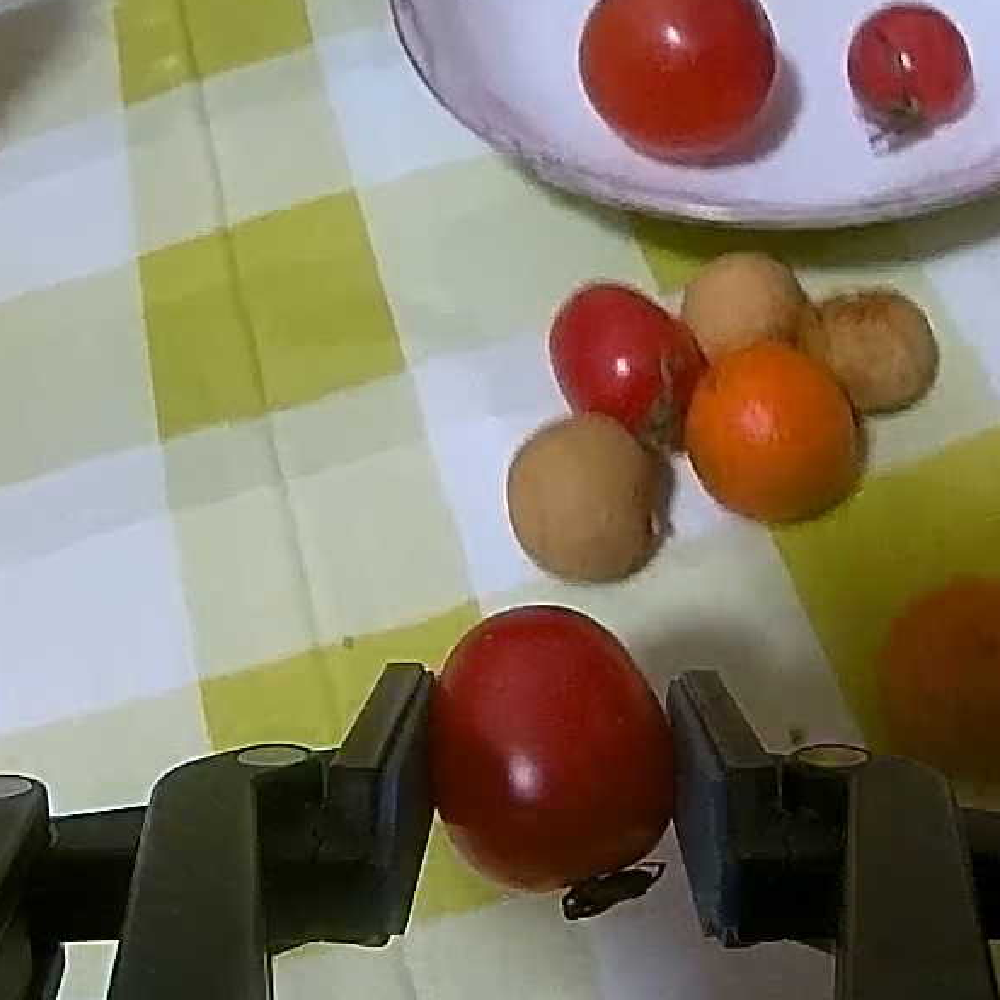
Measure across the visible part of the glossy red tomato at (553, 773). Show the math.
True size ≈ 3.3 cm
Opposite edges: (530, 607), (570, 886)
Size in the image = sqrt((570 - 530)^2 + (886 - 607)^2) = 282 px
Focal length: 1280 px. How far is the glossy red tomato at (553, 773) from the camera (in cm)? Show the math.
Distance from the camera = focal length * true size / size in the image = 1280 * 3.3 / 282 = 15.0 cm
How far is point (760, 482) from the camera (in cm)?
22.6
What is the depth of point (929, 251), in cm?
27.4
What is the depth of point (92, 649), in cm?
23.9
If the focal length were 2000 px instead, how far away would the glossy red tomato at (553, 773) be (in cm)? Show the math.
Distance from the camera = focal length * true size / size in the image = 2000 * 3.3 / 282 = 23.4 cm
